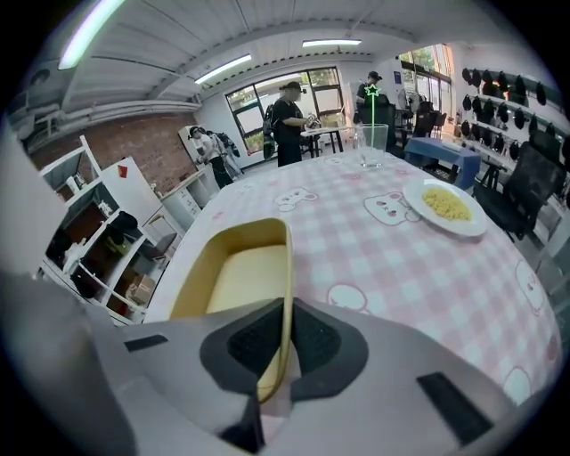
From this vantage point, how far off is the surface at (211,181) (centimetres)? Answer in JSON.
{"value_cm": 321.6}
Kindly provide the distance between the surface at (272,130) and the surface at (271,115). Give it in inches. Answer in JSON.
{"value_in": 8.1}
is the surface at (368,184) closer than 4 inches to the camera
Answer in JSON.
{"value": false}
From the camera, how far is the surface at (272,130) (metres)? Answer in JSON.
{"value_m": 1.604}
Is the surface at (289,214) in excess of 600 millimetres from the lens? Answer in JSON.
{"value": false}
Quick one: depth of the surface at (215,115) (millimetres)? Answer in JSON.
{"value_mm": 3421}
